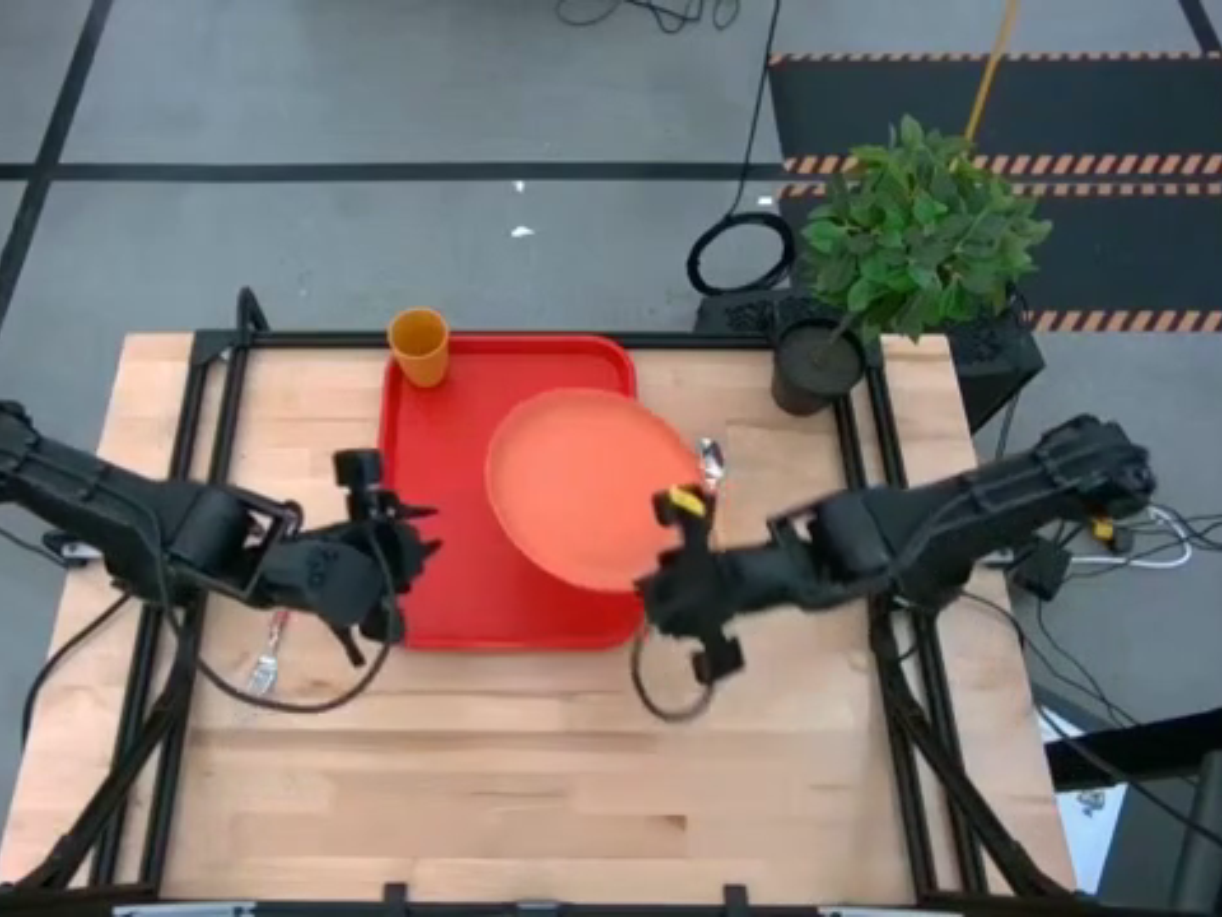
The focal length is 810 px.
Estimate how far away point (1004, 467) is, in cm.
62.8
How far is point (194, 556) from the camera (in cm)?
61.3
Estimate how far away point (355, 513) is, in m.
0.765
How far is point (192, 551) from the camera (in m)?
0.614
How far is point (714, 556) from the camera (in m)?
0.622
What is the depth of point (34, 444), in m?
0.641
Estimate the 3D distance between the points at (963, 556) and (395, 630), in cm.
58.7
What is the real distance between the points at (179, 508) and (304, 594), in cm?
12.3
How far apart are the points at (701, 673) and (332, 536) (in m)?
0.351
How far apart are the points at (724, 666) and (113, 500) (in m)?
0.536
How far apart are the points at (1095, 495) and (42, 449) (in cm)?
84.1
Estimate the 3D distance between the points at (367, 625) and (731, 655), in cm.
33.8
